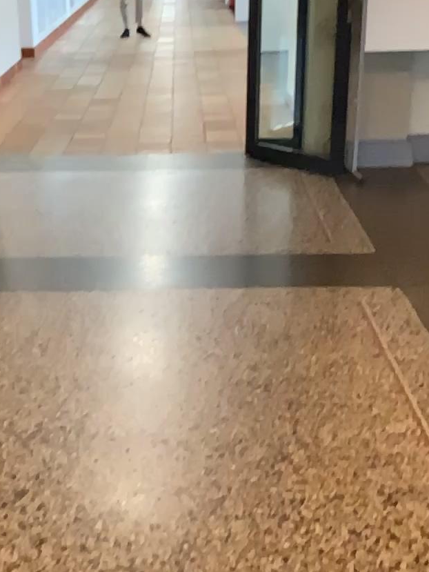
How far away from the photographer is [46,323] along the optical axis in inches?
167

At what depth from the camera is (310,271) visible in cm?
484

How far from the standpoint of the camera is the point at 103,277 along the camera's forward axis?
4.75 m

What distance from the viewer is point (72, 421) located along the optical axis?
3.42 metres

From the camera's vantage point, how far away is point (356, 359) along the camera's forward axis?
3.90 meters

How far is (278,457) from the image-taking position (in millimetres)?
3198

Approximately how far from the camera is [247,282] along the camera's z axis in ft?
15.4

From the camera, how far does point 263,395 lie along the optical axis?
3.61 m
